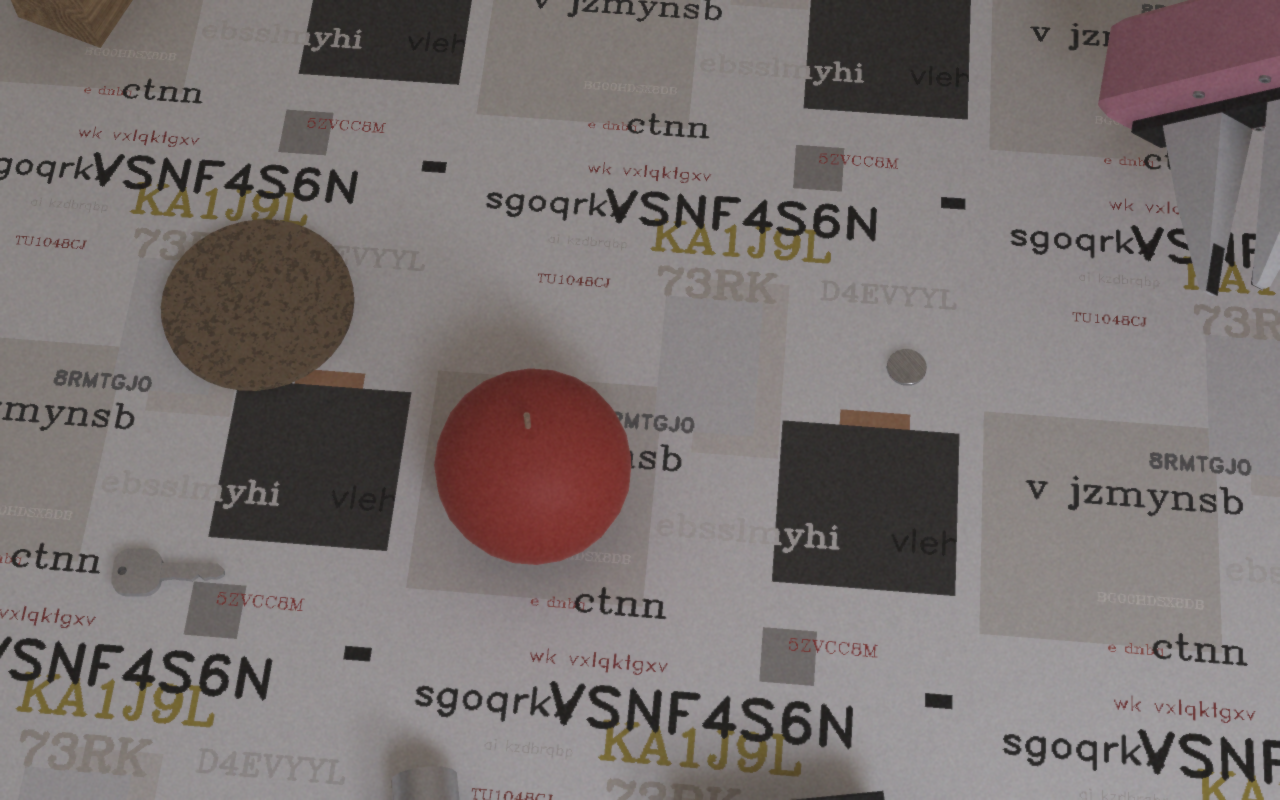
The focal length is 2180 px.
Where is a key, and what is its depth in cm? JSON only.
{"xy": [155, 572], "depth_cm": 94.3}
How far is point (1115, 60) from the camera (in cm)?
94.1
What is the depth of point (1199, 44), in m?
0.902
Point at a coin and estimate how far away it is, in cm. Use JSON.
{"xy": [906, 367], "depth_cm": 98.6}
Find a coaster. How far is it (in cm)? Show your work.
Pixel: (257, 305)
Opposite edges: (164, 332), (350, 277)
Apparent size = √((350 - 164)² + (332 - 277)²) = 194 px
Actual size ≈ 8.8 cm
Distance = focal length × actual size / apparent size = 2180 × 8.8 / 194 = 98.9 cm
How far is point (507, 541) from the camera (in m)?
0.898
